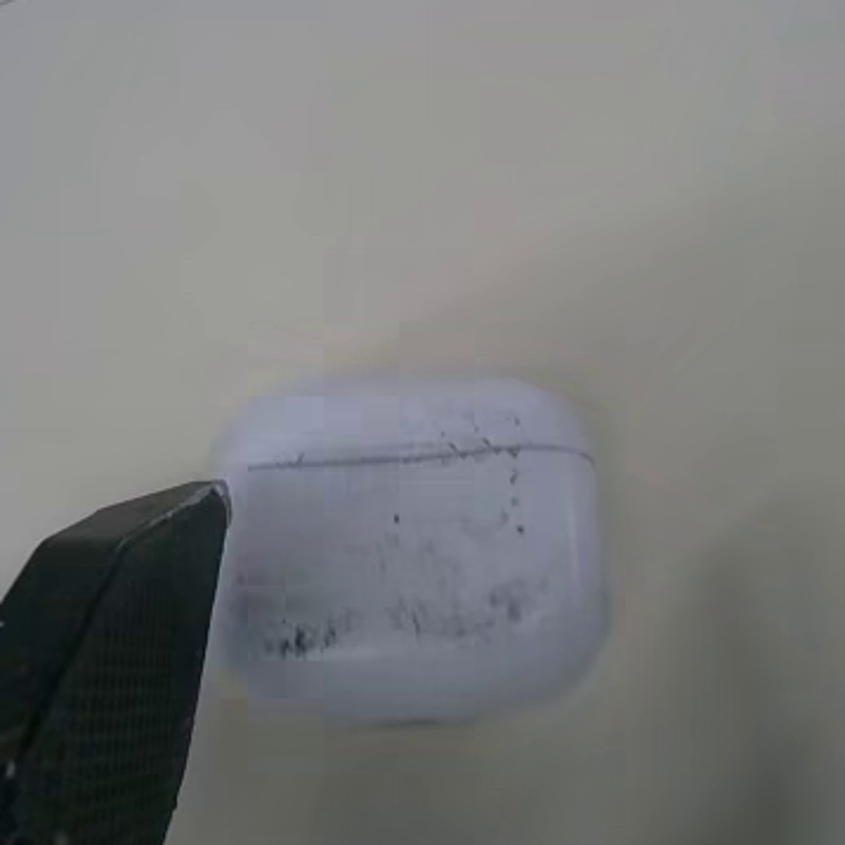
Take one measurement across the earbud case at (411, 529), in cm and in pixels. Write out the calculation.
True size ≈ 4.0 cm
Opposite edges: (411, 378), (411, 721)
Apparent size = 721 - 378 = 343 px
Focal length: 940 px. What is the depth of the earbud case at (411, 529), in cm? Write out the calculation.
Depth = focal length × true size / apparent size = 940 × 4.0 / 343 = 11.0 cm
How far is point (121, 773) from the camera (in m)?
0.070
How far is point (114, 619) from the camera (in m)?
0.070
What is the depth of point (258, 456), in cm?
10.8
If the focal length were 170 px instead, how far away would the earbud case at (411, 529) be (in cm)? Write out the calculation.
Depth = focal length × true size / apparent size = 170 × 4.0 / 343 = 2.0 cm
